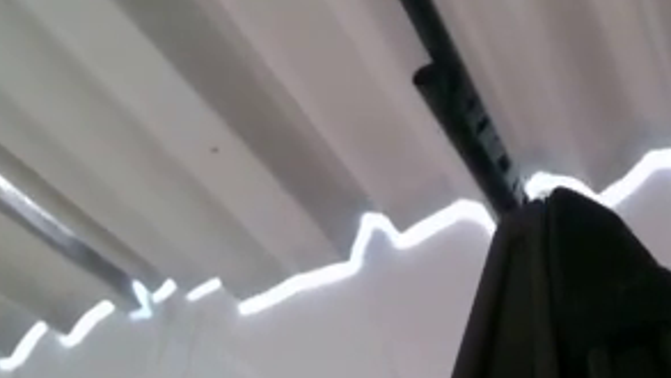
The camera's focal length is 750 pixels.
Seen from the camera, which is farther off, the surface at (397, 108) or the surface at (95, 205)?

surface at (95, 205)

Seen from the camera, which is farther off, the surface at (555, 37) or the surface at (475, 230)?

surface at (475, 230)

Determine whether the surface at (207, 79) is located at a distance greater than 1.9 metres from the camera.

Nope

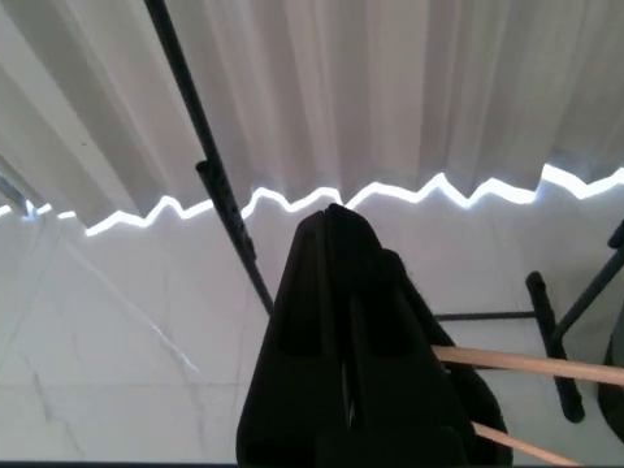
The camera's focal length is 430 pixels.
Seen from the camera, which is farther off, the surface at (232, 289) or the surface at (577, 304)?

surface at (232, 289)

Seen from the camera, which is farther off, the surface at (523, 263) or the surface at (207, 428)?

surface at (523, 263)

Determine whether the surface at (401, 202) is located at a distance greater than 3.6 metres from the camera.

Nope

